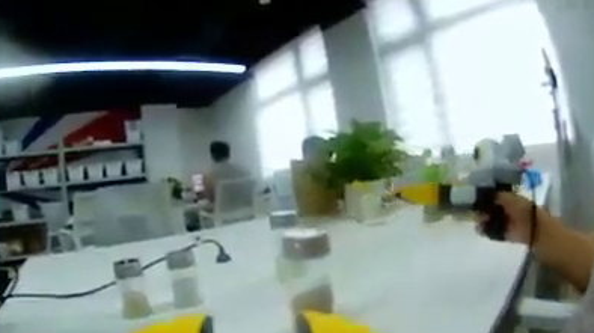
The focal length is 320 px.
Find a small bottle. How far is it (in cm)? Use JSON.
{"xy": [130, 271], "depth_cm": 43.0}
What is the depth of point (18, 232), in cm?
390.0
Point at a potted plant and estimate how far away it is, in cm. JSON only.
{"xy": [364, 158], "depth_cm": 112.2}
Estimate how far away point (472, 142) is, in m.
2.128
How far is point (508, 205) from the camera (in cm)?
31.2
